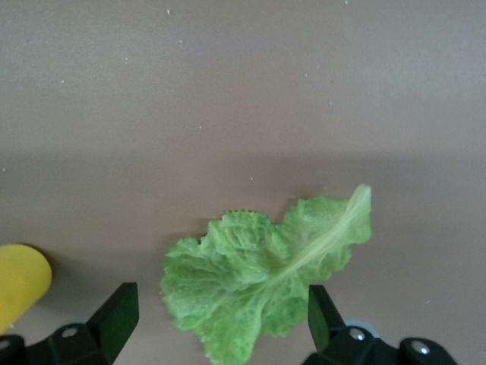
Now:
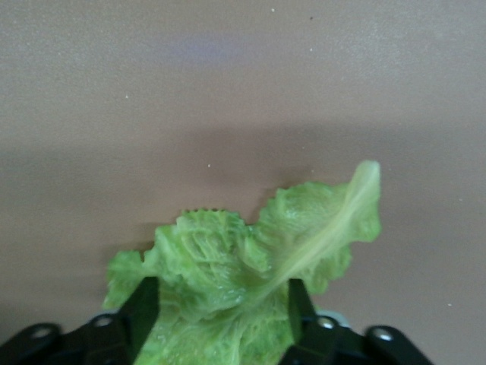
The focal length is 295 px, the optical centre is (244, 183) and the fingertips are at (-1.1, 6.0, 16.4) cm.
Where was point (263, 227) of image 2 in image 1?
[286, 226]
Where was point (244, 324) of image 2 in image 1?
[266, 297]
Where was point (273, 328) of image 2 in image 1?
[287, 306]
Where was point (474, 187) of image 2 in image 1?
[449, 209]
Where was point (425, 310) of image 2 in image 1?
[409, 304]
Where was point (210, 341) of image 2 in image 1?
[240, 308]
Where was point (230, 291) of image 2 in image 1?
[258, 270]
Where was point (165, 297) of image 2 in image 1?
[209, 274]
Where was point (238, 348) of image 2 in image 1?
[260, 315]
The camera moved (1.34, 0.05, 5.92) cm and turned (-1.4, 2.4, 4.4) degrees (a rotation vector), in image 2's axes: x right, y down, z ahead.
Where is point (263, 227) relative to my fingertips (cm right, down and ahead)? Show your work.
Same point in image 1: (286, 226)
Lens distortion: small
With the camera's turn undone = (286, 226) rotated by (1.4, -2.4, -4.4) degrees = (276, 216)
Shift in x = 276 - 263 = 13 px
Pixels from centre = 276 - 244 = 32 px
Depth = (focal length · move right - pixels from centre · move ahead) / shift = (295 · 1.34 - 32 · 5.92) / 13 = (395.3 - 189.44) / 13 = 205.86 / 13 = 15.8 cm
Right of the camera = (x - centre x) · depth / focal length = (263 - 244) · 15.8 / 295 = 1.0 cm
Down from the camera = (y - centre y) · depth / focal length = (227 - 183) · 15.8 / 295 = 2.4 cm
Offset = (right, down, depth) - fingertips = (1.0, 2.4, 15.8) - (-1.1, 6.0, 16.4) = (2.1, -3.6, -0.6) cm
Is that point where the fingertips would close? no
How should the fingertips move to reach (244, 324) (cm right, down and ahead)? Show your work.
Same point in image 1: (266, 297)
Lens distortion: small
With the camera's turn undone = (266, 297) rotated by (1.4, -2.4, -4.4) degrees = (262, 287)
Shift in y = 287 - 324 = -37 px
Pixels from centre = 287 - 183 = 104 px
Depth = (focal length · move down - pixels from centre · move ahead) / shift = (295 · 0.05 - 104 · 5.92) / (-37) = (14.75 - 615.68) / (-37) = -600.93 / (-37) = 16.2 cm
Right of the camera = (x - centre x) · depth / focal length = (244 - 244) · 16.2 / 295 = 0.0 cm
Down from the camera = (y - centre y) · depth / focal length = (324 - 183) · 16.2 / 295 = 7.7 cm
Offset = (right, down, depth) - fingertips = (0.0, 7.7, 16.2) - (-1.1, 6.0, 16.4) = (1.1, 1.7, -0.2) cm
Is that point where the fingertips would close? maybe
